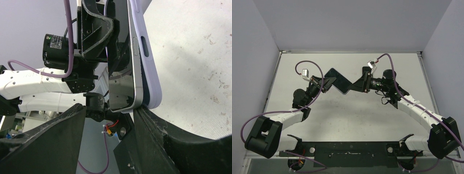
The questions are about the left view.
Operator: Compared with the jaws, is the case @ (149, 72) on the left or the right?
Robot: My answer: right.
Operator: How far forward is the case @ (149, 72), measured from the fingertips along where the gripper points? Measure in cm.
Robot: I'd say 1.2 centimetres.
